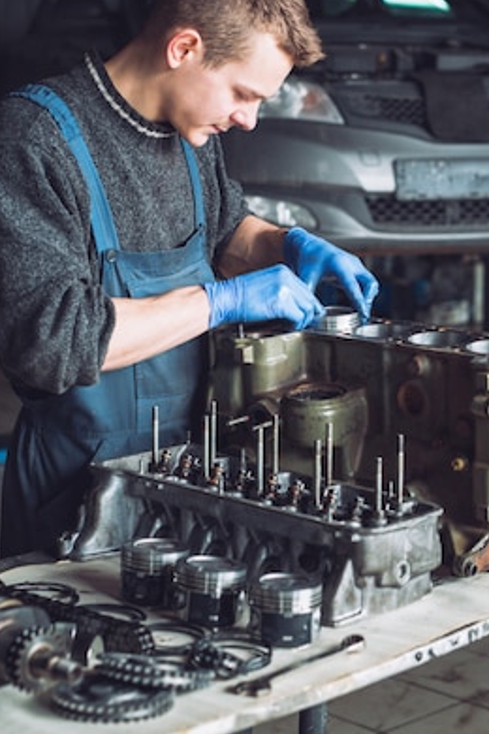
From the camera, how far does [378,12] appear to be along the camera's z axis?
18.9 feet

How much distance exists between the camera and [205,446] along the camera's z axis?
212 cm

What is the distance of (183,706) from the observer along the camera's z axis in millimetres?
1557

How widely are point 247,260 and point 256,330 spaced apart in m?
0.31

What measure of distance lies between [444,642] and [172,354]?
0.74 meters

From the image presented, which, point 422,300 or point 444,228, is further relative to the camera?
point 422,300

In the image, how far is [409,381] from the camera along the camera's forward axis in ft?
7.03

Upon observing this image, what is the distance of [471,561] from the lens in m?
1.99

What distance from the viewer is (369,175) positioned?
16.2 feet

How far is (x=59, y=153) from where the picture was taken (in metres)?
2.12

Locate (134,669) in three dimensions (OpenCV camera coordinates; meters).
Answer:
(-0.11, 0.31, 1.58)

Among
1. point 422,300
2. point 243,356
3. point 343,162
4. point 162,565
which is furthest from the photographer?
point 422,300

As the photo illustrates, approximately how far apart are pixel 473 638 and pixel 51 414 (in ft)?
2.50

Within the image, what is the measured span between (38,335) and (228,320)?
33 centimetres

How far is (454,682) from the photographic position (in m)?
3.61

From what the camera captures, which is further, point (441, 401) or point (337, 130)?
point (337, 130)

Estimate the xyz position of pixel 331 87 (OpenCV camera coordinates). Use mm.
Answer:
(292, -934, 5068)

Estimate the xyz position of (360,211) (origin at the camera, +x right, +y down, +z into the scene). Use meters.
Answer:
(0.38, -0.50, 4.94)

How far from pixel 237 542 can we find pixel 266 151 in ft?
10.1

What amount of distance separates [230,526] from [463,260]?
4715 mm

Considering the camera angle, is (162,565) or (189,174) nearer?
(162,565)

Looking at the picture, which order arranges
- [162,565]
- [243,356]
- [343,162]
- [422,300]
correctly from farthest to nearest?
[422,300], [343,162], [243,356], [162,565]

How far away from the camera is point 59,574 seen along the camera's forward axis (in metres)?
2.02
